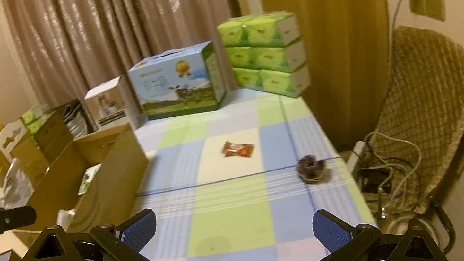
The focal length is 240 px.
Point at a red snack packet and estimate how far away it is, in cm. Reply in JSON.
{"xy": [237, 149], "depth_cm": 56.6}
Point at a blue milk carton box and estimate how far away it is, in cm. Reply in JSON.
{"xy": [177, 85], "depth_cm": 73.0}
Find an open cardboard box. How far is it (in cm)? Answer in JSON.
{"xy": [119, 162], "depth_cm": 48.6}
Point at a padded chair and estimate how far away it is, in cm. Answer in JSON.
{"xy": [427, 111], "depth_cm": 56.7}
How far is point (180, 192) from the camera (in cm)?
51.0
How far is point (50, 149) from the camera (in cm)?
113.7
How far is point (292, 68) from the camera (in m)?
0.655
